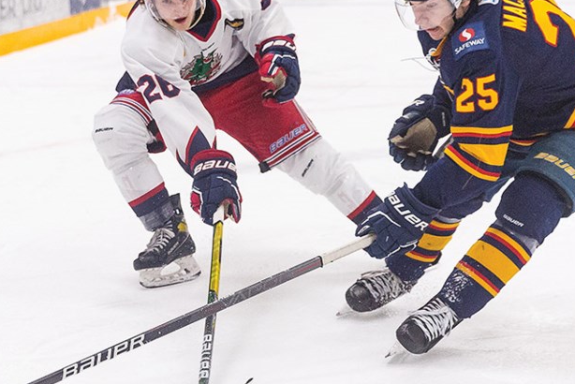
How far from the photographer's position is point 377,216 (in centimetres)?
432

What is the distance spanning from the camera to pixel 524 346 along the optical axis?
4481 mm

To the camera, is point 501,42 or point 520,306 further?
point 520,306

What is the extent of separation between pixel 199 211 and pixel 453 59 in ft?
2.66

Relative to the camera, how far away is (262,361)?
4.40 m

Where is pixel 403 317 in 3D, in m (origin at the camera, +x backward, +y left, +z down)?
(-4.81, -0.25, 0.27)

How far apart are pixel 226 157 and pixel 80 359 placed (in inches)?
23.6

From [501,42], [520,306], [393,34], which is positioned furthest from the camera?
[393,34]

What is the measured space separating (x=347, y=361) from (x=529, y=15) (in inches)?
29.9

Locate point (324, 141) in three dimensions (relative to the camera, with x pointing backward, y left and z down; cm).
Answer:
(-558, -9, -12)

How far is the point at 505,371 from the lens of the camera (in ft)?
13.9

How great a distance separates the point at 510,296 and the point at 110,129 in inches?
40.3

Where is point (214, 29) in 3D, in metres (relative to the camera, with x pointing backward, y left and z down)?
(-5.23, 0.17, -0.38)

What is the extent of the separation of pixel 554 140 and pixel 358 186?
42.8 inches

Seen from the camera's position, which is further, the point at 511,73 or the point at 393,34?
the point at 393,34

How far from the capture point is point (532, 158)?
446 centimetres

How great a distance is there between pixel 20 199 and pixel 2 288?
151cm

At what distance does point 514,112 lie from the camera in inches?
178

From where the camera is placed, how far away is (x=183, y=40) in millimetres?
5153

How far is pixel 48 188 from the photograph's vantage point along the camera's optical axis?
22.9ft

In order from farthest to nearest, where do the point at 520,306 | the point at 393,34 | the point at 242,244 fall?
1. the point at 393,34
2. the point at 242,244
3. the point at 520,306

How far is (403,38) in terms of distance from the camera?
12126 mm

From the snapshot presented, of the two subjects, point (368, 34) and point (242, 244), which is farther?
point (368, 34)
